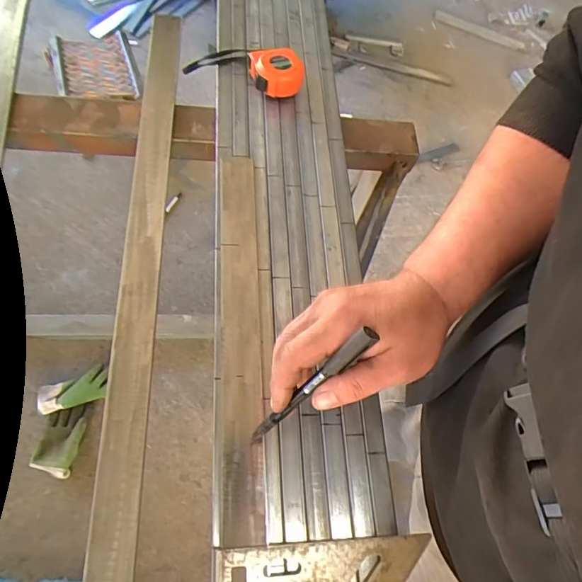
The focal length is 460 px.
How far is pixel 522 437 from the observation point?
278 mm

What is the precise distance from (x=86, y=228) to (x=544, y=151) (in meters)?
1.325

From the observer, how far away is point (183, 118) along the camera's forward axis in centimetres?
58.2

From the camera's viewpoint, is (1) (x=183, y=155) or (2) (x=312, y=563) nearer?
(2) (x=312, y=563)

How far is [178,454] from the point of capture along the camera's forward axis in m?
1.170

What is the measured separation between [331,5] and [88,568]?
204.8cm

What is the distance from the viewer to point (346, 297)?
1.108 feet

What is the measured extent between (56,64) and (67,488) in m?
1.184

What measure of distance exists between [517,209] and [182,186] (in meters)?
1.283

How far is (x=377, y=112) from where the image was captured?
5.882ft

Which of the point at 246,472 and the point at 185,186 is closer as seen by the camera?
the point at 246,472

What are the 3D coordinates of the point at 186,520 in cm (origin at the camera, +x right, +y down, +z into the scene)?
(-25.6, 56.3, 111.7)

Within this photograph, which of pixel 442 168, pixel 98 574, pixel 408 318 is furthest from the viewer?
pixel 442 168

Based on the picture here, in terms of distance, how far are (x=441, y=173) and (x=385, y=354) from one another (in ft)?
4.979

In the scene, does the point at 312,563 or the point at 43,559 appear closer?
the point at 312,563

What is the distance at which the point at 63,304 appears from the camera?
1.294m

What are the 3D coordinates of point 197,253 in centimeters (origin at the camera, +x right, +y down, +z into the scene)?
(-29.2, -11.8, 142.0)

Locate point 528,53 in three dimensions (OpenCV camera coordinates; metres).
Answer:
(1.005, -1.005, 1.928)

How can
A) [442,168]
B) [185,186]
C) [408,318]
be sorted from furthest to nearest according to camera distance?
[442,168] → [185,186] → [408,318]

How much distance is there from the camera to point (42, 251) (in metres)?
1.341

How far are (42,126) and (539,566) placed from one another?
2.075 ft

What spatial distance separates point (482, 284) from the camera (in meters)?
0.351

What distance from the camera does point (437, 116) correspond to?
70.52 inches
